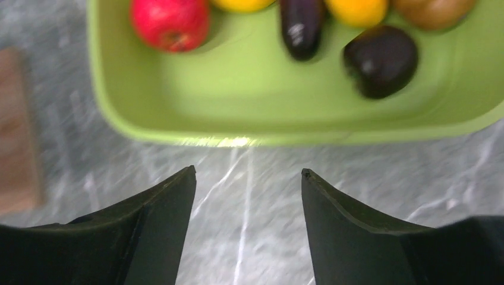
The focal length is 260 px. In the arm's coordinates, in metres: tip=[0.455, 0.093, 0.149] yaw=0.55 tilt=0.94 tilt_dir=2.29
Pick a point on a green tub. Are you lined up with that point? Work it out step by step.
Green tub: pixel (238, 113)
Going straight down, the gripper lands at: (279, 164)
Gap right in the picture ≈ -0.046 m
Gap up in the picture ≈ 0.057 m
Picture right, in the arm's axes = (cos(yaw), sin(yaw)) = (cos(0.55), sin(0.55)) = (0.853, 0.523)
Picture up, in the arm's axes = (-sin(yaw), cos(yaw)) = (-0.523, 0.853)
Move = gap right × picture right + gap up × picture up = -0.046 × (0.853, 0.523) + 0.057 × (-0.523, 0.853) = (-0.069, 0.025) m
New position = tip + move = (0.455, 0.093) + (-0.069, 0.025) = (0.386, 0.118) m
Length of the move = √((-0.069)² + 0.025²) = 0.073 m
Lined up (within 0.02 m)? 0.073 ≥ 0.02, so no
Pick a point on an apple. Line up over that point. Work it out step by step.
Apple: pixel (169, 21)
Going straight down, the gripper lands at: (279, 164)
Gap right in the picture ≈ -0.095 m
Gap up in the picture ≈ 0.137 m
Picture right, in the arm's axes = (cos(yaw), sin(yaw)) = (cos(0.55), sin(0.55)) = (0.853, 0.523)
Picture up, in the arm's axes = (-sin(yaw), cos(yaw)) = (-0.523, 0.853)
Move = gap right × picture right + gap up × picture up = -0.095 × (0.853, 0.523) + 0.137 × (-0.523, 0.853) = (-0.153, 0.067) m
New position = tip + move = (0.455, 0.093) + (-0.153, 0.067) = (0.302, 0.160) m
Length of the move = √((-0.153)² + 0.067²) = 0.167 m
Lined up to begin with (within 0.02 m)? 0.167 ≥ 0.02, so no
